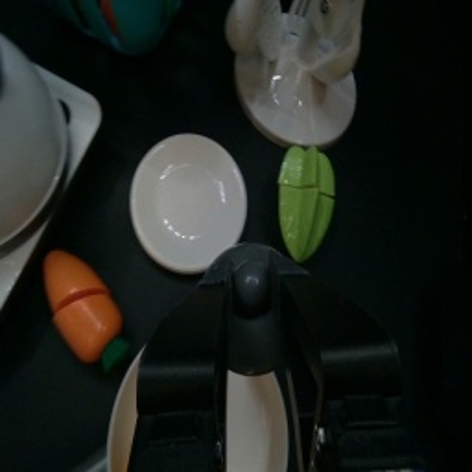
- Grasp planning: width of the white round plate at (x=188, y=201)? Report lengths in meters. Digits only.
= 0.098
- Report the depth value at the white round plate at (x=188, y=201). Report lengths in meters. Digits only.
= 0.256
